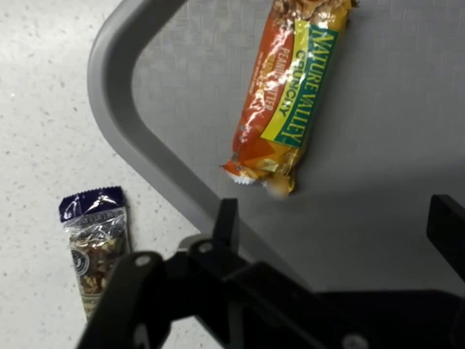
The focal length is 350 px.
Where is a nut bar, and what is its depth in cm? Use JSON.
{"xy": [96, 252], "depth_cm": 23.0}
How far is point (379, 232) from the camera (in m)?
0.24
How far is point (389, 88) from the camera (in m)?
0.22
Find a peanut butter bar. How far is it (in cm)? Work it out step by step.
Position in the image: (287, 92)
Edges: (251, 76), (317, 98)
Span in the image = sqrt((317 - 251)^2 + (98 - 76)^2) = 70 px
True span: about 3.9 cm
Distance = focal length * true span / span in the image = 350 * 3.9 / 70 = 19.5 cm
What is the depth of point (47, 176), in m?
0.24
